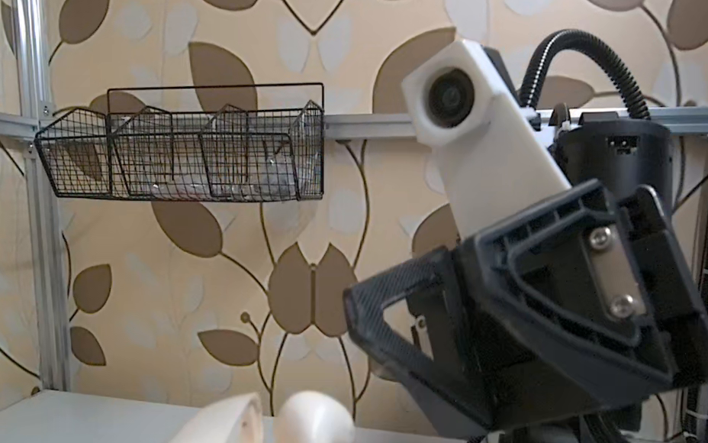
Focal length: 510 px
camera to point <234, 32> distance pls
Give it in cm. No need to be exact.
80

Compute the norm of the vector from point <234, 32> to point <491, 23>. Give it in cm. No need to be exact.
37

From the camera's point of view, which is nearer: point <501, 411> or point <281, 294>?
point <501, 411>

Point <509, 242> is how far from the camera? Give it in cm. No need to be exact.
14

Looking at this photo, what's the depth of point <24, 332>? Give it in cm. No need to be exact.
83

